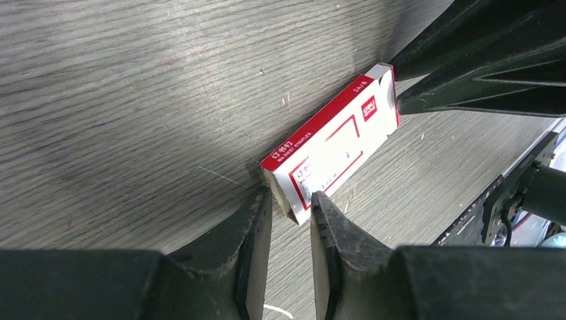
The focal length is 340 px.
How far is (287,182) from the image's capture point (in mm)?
140

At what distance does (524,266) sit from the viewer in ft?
0.107

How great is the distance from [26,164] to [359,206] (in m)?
0.165

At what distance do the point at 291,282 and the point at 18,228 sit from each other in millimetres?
131

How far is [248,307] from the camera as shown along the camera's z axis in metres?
0.078

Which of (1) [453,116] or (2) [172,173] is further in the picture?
(1) [453,116]

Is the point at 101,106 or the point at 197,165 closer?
the point at 101,106

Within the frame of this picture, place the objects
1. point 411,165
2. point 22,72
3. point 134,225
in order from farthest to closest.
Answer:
point 411,165 → point 134,225 → point 22,72

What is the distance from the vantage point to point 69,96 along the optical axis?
9.3 centimetres

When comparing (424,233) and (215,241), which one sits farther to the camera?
(424,233)

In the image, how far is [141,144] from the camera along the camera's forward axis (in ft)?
0.360

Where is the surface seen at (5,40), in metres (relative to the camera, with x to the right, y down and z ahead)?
(-0.066, -0.029, 0.081)

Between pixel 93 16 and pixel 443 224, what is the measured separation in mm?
315

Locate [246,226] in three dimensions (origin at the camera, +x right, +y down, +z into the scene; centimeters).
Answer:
(-1.0, 1.9, 9.7)

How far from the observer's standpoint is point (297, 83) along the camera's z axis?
0.464ft

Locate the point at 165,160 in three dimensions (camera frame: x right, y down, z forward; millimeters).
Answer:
(-40, 0, 117)

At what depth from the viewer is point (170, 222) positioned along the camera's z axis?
0.127 m

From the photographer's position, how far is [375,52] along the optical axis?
16.7cm

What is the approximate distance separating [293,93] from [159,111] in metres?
0.056

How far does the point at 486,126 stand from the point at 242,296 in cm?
30.2

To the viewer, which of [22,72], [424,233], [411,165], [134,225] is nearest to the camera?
[22,72]

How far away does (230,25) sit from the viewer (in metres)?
0.115

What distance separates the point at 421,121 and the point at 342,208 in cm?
8.3
